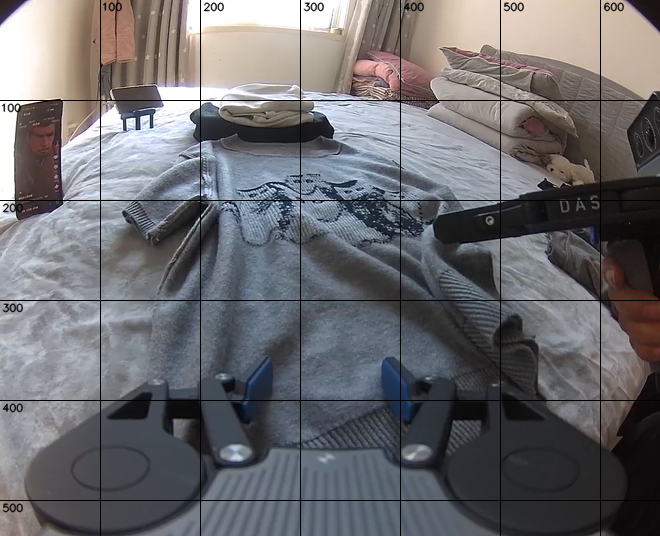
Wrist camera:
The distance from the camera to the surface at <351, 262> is ten inches.
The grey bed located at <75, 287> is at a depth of seven inches.
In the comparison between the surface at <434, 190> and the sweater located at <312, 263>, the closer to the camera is the sweater located at <312, 263>.
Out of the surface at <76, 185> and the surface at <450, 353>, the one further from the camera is the surface at <76, 185>.
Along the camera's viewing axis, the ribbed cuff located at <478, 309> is seven inches out.
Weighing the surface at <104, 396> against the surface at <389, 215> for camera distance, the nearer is the surface at <104, 396>.
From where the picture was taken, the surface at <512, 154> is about forty inches away.
